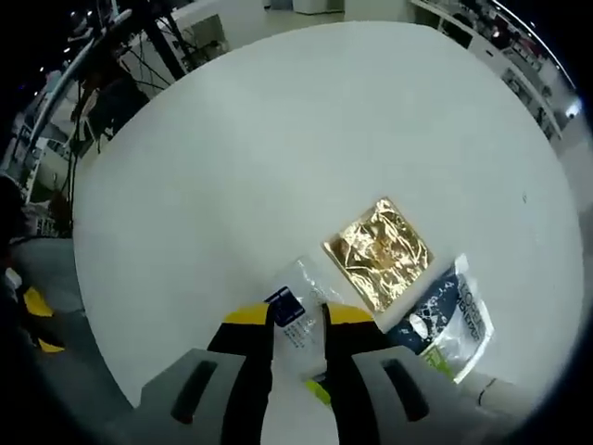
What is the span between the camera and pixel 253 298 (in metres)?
0.130

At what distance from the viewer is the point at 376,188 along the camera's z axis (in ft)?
0.480

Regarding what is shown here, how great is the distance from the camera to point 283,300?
0.129 meters

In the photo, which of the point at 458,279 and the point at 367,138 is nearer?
the point at 458,279

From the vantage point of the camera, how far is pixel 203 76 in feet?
0.688

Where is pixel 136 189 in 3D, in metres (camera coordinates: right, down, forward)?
(-0.182, -0.033, 0.164)

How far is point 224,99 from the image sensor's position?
0.616ft

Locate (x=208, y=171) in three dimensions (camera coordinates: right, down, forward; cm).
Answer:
(-8.0, -4.3, 16.1)

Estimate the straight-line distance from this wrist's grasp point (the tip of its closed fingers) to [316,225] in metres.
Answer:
0.053

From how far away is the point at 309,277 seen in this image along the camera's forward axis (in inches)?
5.20

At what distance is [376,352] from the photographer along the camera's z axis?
6.1 centimetres

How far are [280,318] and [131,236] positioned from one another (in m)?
0.172

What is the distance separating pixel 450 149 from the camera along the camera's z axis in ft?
0.504

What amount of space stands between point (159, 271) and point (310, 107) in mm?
212

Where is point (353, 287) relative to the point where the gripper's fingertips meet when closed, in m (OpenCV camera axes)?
(0.027, -0.007, 0.000)

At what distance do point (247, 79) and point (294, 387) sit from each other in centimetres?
32.3

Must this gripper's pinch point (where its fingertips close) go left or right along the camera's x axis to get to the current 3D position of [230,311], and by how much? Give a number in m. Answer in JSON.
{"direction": "left", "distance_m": 0.062}

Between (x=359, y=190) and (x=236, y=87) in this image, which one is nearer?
(x=359, y=190)

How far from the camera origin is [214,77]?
205 mm

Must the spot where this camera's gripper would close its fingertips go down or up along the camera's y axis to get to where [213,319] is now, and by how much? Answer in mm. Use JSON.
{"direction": "down", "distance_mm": 22}

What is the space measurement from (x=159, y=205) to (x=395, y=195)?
0.213 metres

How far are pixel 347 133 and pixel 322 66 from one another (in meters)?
0.126

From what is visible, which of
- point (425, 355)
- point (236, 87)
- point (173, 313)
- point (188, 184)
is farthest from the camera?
point (236, 87)

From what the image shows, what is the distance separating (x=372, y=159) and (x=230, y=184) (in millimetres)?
122

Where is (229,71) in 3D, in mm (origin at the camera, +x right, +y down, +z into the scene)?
(-97, -207, 206)

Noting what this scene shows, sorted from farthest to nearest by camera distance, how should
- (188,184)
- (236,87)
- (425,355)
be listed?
1. (236,87)
2. (188,184)
3. (425,355)

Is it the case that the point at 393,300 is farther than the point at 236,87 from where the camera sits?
No
